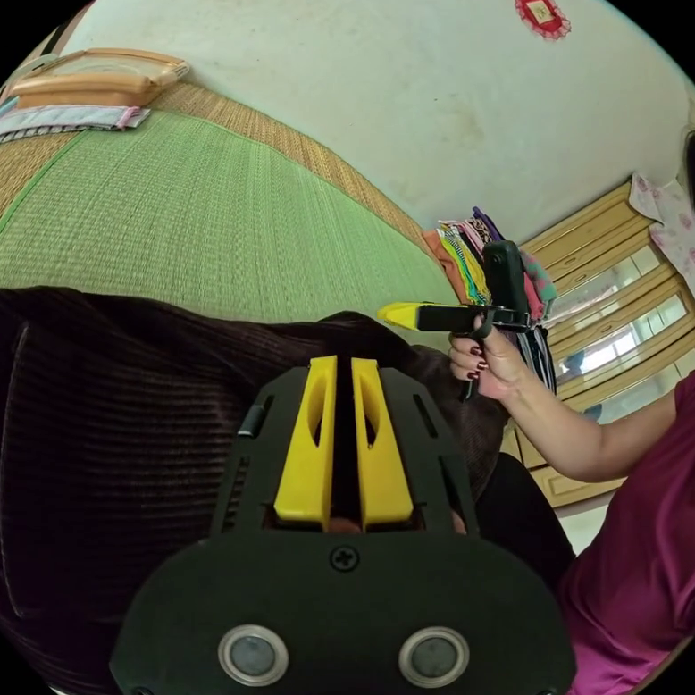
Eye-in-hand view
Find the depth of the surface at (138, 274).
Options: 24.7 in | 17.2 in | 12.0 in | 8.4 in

12.0 in

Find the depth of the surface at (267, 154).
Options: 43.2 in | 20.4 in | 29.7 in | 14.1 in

29.7 in

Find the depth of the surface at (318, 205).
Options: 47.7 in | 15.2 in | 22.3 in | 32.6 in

32.6 in

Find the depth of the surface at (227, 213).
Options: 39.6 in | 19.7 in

19.7 in

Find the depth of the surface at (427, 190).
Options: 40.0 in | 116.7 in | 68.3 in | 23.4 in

68.3 in

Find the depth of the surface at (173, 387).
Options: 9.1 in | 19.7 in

9.1 in

